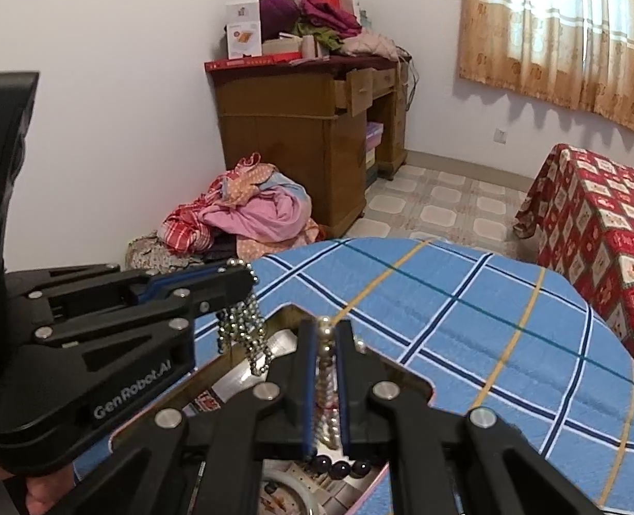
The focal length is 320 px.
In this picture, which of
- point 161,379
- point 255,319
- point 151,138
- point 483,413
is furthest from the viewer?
point 151,138

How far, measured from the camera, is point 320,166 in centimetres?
118.0

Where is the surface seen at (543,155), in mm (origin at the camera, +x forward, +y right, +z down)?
(1619, 1497, -667)

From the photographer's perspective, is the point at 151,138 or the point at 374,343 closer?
the point at 374,343

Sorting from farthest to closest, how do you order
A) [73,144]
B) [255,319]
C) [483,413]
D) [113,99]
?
[113,99] > [73,144] > [255,319] > [483,413]

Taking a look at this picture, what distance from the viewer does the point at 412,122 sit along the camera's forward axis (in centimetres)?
198.4

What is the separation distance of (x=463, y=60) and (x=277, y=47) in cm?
118.9

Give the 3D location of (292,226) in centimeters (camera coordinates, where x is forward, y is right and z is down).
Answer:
(115.6, -9.0, -11.3)

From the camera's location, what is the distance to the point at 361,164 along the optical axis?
138.4 cm

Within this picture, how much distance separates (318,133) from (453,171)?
1344 mm

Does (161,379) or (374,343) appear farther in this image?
(374,343)

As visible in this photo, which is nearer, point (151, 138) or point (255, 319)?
point (255, 319)

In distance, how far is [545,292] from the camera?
0.298 metres

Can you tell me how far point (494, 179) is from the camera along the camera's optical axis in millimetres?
1899

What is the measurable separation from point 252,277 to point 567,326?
320 millimetres

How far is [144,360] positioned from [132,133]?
1141 mm

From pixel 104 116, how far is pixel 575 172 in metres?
1.503

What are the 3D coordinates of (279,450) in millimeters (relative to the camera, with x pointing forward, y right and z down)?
(67, -9, 47)

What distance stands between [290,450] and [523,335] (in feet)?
0.941

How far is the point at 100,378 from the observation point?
0.067 metres

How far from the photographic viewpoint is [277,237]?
1.146 m

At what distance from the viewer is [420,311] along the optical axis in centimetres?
30.2

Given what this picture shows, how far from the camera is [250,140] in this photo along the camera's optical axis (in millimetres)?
1261
